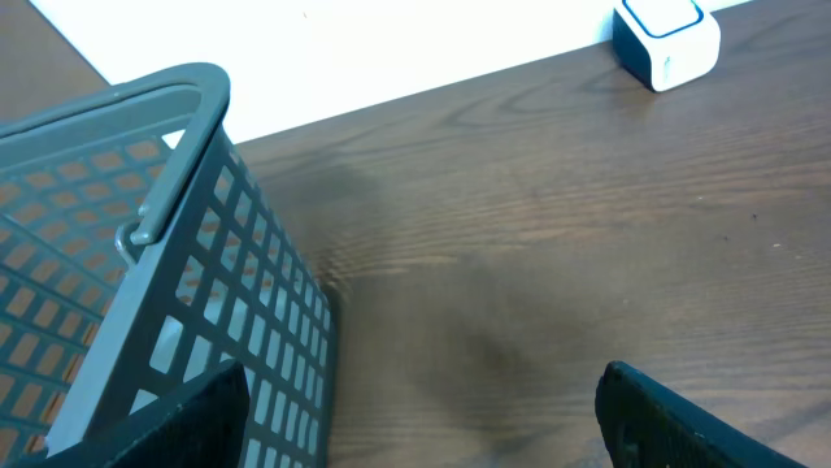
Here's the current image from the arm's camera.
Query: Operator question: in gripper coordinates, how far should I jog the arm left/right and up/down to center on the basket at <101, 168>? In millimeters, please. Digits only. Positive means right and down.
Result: -265, 32
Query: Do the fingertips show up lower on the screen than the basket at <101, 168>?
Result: yes
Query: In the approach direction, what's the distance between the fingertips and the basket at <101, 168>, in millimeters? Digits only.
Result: 266
